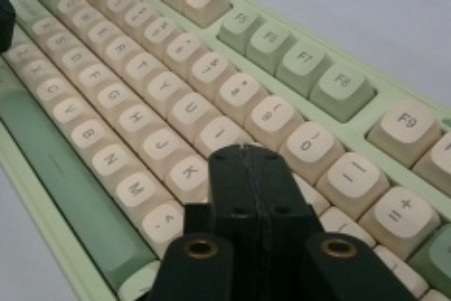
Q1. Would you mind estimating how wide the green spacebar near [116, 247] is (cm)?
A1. roughly 1.7 cm

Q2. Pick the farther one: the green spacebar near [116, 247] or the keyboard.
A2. the keyboard

